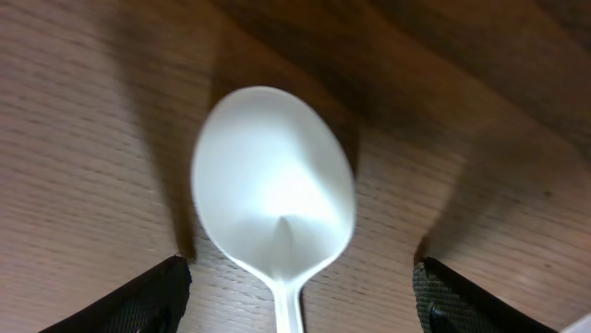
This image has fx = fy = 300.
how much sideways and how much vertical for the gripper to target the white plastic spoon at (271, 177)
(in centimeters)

0.5 centimeters left, 3.9 centimeters up

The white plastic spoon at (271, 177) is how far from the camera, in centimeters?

7.2 centimeters

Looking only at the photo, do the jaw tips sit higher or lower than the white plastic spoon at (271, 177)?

lower

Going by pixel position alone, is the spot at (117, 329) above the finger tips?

no

